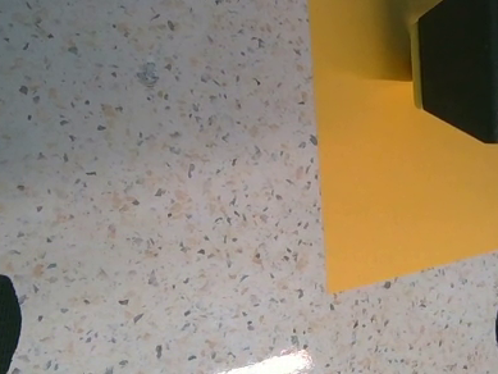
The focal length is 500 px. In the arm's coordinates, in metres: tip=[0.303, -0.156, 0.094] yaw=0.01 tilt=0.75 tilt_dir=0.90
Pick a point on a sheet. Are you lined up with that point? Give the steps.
Sheet: pixel (443, 185)
Going straight down, the gripper lands at: (130, 241)
Error right in the image ≈ 0.151 m
Error up in the image ≈ 0.015 m
Image right, in the arm's axes = (cos(yaw), sin(yaw)) = (cos(0.01), sin(0.01)) = (1.000, 0.010)
Image up, in the arm's axes = (-sin(yaw), cos(yaw)) = (-0.010, 1.000)
Move = error right * image right + error up * image up = 0.151 * (1.000, 0.010) + 0.015 * (-0.010, 1.000) = (0.151, 0.017) m
Target = tip + move = (0.303, -0.156) + (0.151, 0.017) = (0.454, -0.139) m
Length of the move = sqrt(0.151^2 + 0.017^2) = 0.152 m
Lined up (within 0.02 m)? 0.152 >= 0.02, so no
